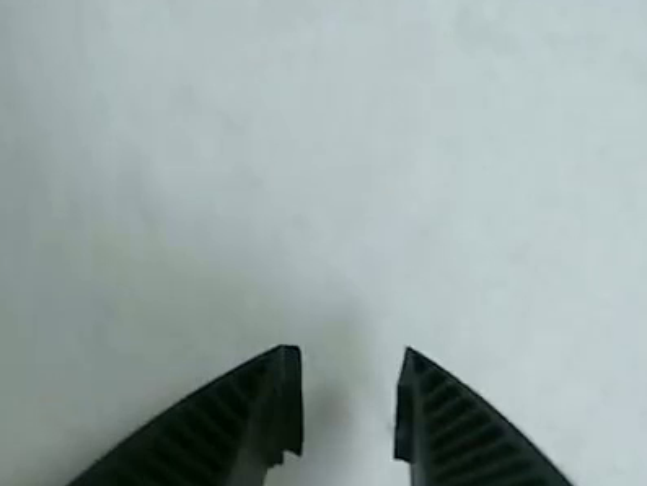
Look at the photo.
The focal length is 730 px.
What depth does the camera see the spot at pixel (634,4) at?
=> 14.7 cm
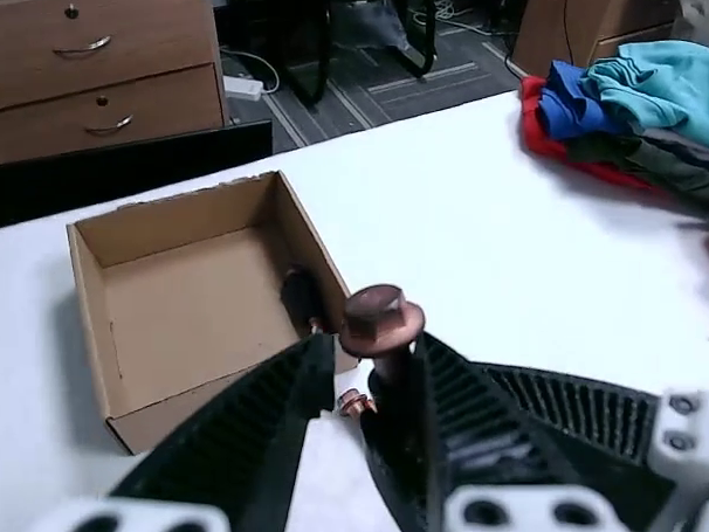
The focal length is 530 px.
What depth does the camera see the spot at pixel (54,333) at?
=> 36.8 cm
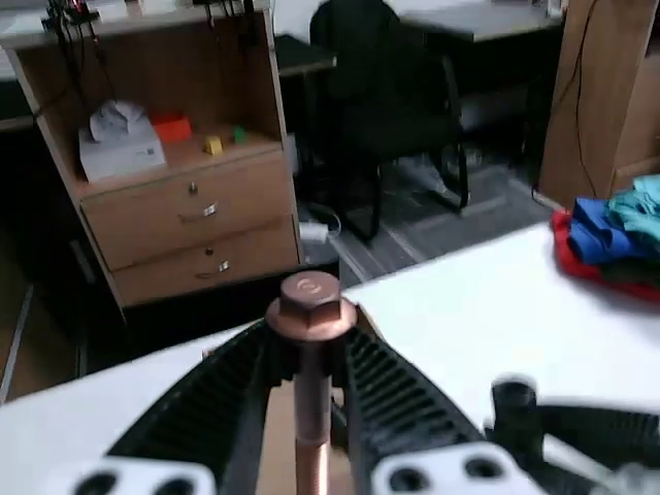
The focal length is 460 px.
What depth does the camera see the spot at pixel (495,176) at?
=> 226.4 cm
